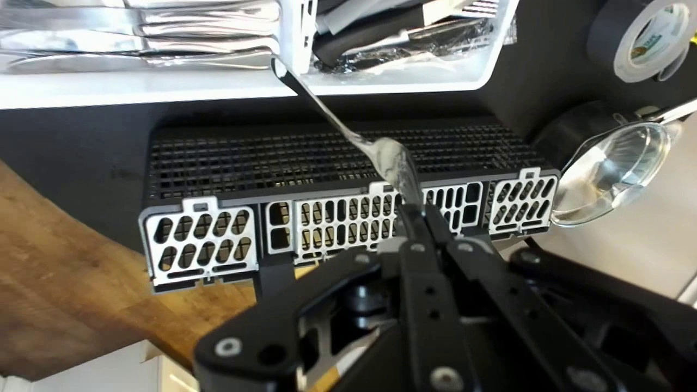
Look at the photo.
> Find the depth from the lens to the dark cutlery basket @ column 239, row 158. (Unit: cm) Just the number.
39.2
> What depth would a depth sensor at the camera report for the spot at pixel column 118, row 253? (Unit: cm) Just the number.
149.8
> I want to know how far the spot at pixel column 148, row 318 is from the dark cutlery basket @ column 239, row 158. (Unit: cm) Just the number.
173.2
